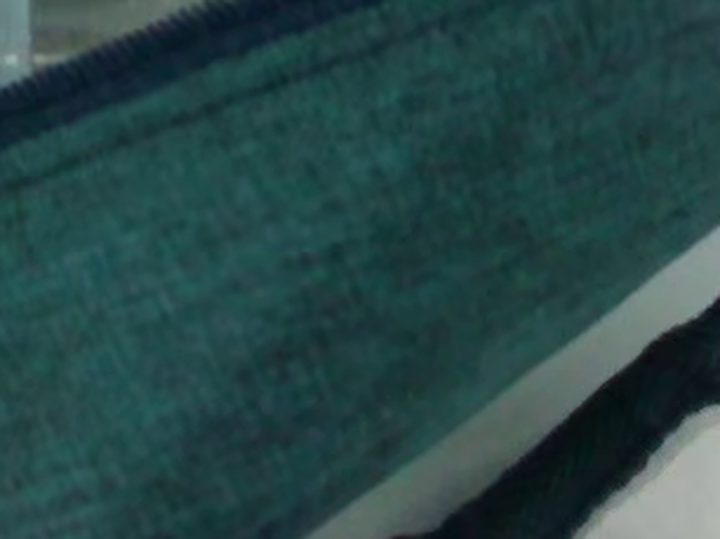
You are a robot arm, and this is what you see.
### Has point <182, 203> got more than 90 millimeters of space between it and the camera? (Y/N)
Y.

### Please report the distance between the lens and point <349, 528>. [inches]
I'd estimate 10.9 inches.

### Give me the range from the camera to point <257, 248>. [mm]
About 140 millimeters from the camera.

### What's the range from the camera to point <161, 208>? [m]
It's about 0.138 meters away.

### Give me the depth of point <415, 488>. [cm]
It's roughly 27.7 centimeters from the lens.

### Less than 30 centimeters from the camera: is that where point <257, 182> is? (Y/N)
Y.

